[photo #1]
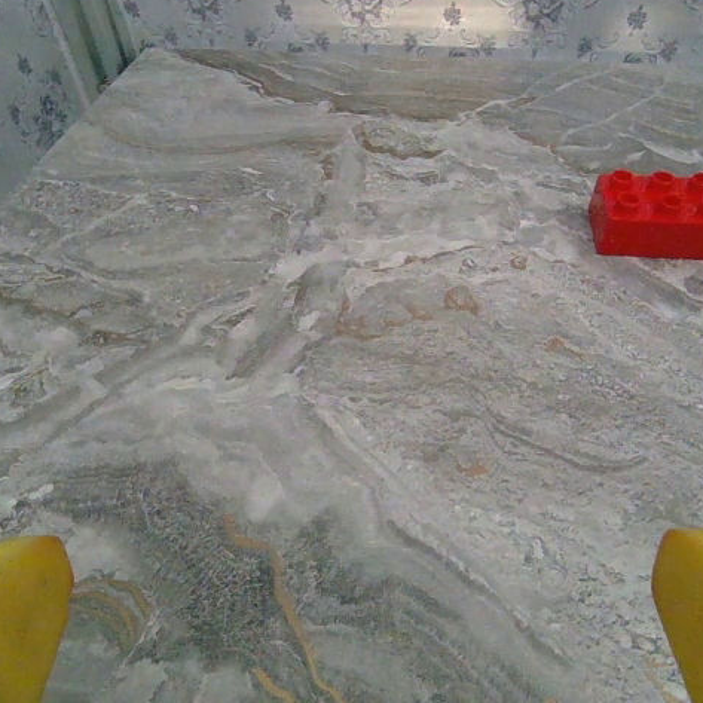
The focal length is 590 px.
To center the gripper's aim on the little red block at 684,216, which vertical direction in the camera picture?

up

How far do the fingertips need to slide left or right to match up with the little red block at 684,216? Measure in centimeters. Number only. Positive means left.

-13.1

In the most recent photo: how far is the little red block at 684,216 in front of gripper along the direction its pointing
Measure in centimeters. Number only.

16.5

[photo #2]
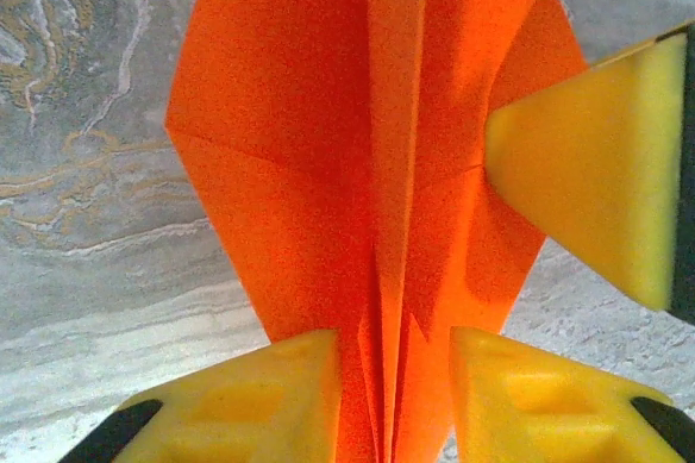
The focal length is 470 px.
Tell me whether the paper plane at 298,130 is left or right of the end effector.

left

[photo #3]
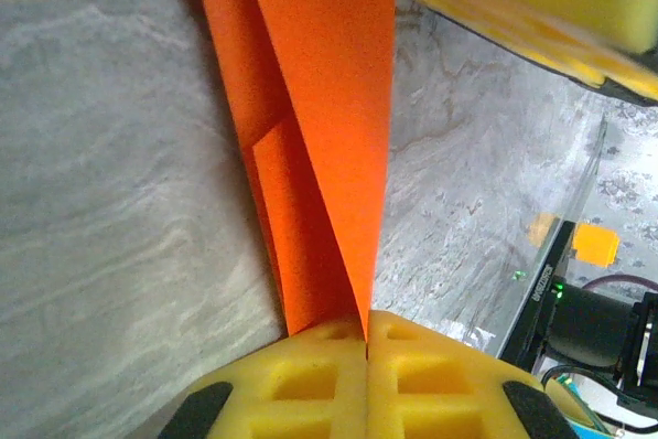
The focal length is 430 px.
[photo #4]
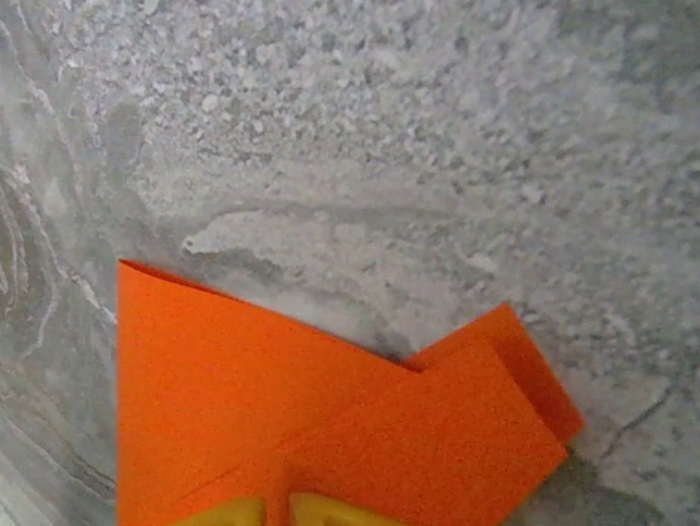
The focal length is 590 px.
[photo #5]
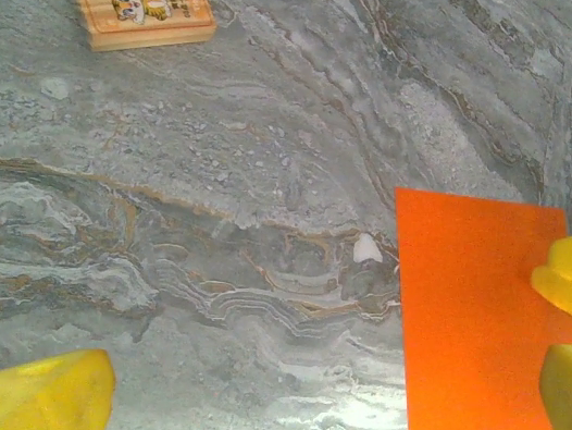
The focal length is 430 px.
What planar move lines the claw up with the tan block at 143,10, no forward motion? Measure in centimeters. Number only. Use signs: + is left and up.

+8.5, +7.1

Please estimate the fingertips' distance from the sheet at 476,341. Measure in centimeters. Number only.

23.4

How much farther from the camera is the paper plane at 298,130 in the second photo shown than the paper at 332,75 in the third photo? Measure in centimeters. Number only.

3.5

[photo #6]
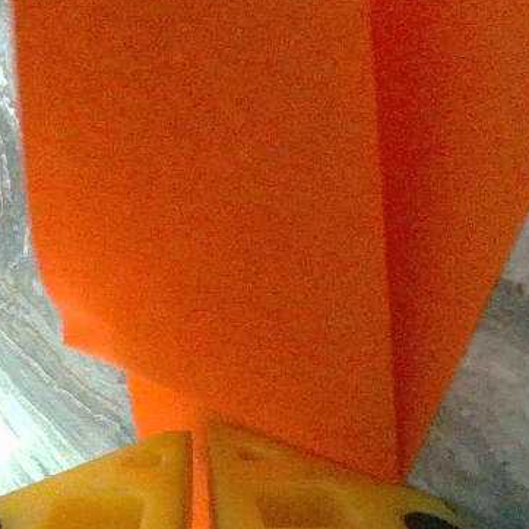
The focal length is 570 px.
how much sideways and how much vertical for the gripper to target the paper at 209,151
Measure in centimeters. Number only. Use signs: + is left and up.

-0.1, +4.9

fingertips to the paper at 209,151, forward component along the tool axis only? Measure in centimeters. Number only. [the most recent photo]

0.7

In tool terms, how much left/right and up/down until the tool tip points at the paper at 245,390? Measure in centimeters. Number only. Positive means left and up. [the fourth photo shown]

+0.6, +1.8

